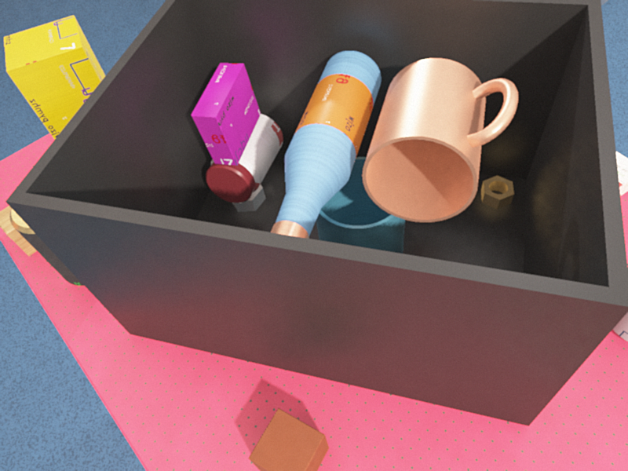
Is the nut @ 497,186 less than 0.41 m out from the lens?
No
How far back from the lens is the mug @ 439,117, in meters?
Approx. 0.377 m
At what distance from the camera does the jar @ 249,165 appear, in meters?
Approx. 0.553 m
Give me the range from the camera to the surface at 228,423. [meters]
Approx. 0.462 m
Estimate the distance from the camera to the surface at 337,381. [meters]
Approx. 0.473 m
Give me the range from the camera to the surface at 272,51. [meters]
Approx. 0.542 m
